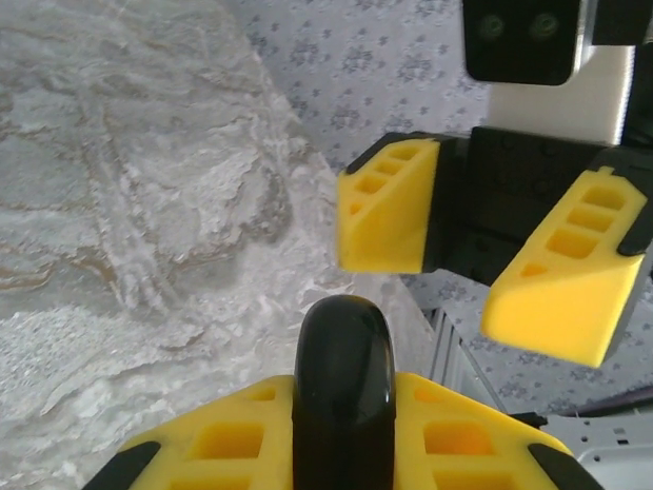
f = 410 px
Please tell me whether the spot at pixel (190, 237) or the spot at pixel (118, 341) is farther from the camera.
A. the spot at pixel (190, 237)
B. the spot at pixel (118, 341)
A.
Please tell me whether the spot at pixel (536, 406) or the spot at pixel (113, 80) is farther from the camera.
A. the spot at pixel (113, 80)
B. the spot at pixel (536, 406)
B.
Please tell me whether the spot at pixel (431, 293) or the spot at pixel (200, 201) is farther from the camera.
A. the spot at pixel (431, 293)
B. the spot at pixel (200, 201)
A.
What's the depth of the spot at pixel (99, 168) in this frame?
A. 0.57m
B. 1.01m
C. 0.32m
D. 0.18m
C.
